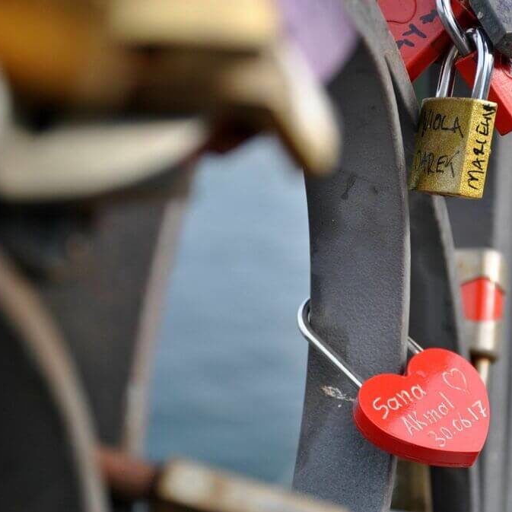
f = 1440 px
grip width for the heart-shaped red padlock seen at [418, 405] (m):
0.041
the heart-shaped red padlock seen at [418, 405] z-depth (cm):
50.6
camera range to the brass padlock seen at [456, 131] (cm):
50.3
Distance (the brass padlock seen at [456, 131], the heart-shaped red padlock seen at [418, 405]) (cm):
9.7
